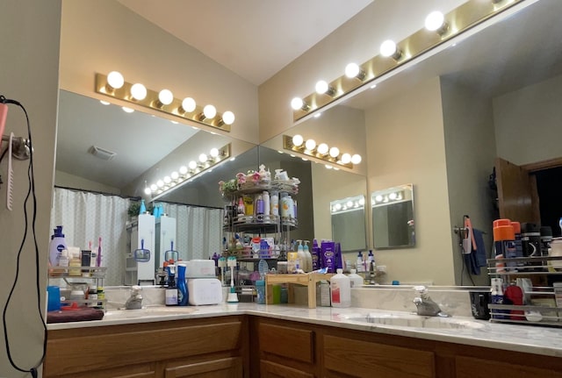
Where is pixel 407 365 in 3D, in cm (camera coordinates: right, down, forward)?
(39, 54, 134)

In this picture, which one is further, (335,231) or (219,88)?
(219,88)

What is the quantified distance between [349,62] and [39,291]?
199 cm

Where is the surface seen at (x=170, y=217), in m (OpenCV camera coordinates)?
(-0.69, 0.18, 2.72)

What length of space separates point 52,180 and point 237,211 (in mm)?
1486

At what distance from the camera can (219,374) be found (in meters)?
1.97

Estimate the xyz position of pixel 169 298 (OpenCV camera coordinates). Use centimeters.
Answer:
(-63, 61, 245)

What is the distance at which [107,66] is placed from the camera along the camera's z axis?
256cm

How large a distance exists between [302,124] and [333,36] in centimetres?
59

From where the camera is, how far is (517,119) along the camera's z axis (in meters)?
1.72

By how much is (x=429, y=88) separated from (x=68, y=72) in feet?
6.29

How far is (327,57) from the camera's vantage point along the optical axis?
2.78m

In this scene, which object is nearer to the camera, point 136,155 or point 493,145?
point 493,145

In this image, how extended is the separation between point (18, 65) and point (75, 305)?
1.03 metres

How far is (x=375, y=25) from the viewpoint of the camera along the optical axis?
2.44 m

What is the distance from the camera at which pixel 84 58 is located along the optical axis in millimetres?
2484

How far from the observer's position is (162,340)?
1.82m

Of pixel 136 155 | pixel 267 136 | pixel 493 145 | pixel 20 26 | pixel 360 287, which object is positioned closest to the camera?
pixel 20 26

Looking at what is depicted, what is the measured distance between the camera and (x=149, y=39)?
2.79 meters

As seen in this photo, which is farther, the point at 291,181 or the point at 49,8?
the point at 291,181

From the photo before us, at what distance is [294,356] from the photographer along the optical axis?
1.79 m

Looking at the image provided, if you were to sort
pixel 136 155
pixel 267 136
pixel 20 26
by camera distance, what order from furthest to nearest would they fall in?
pixel 267 136 > pixel 136 155 > pixel 20 26

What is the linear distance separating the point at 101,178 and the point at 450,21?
1.98 meters
